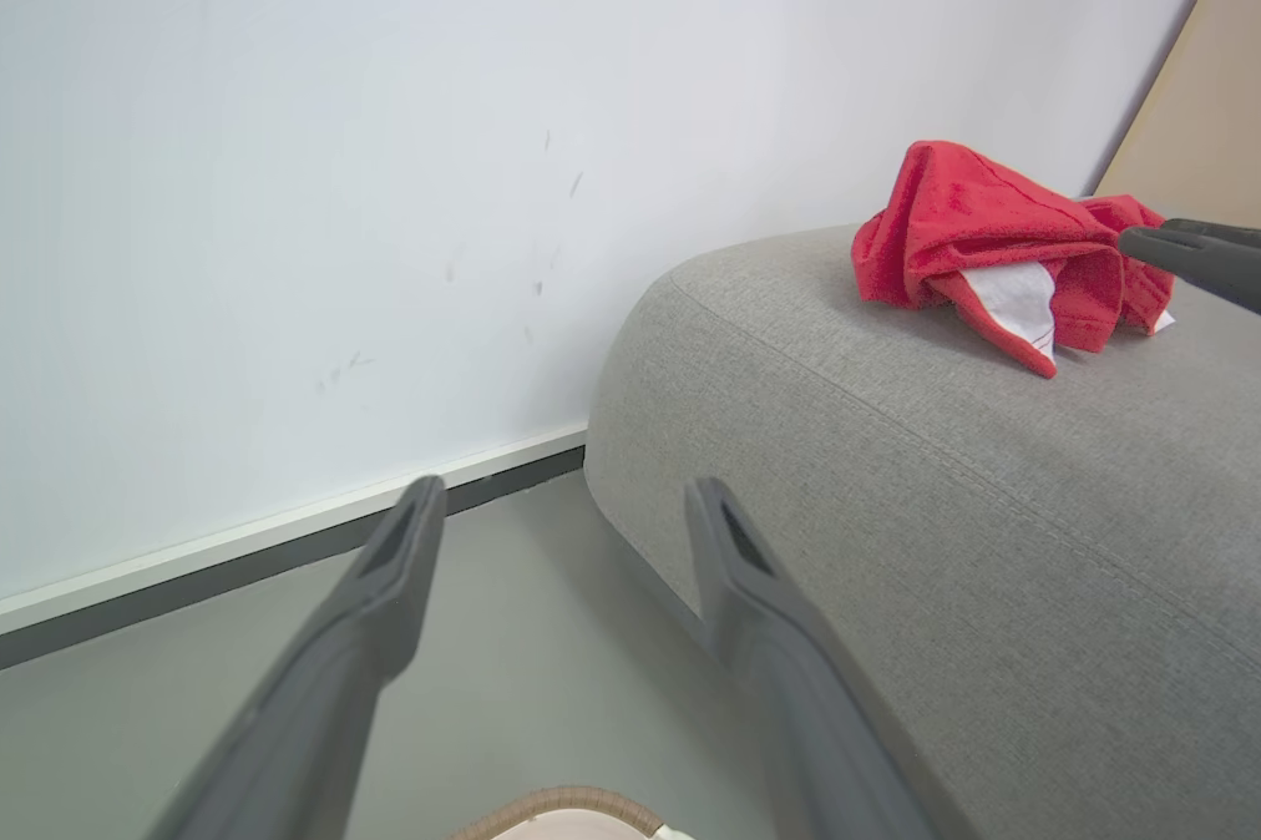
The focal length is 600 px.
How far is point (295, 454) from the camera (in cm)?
52.6
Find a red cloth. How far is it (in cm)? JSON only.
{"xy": [972, 216], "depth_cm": 33.6}
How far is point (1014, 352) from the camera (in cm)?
34.4
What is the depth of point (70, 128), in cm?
32.2
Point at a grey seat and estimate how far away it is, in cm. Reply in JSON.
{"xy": [1065, 540], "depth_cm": 28.6}
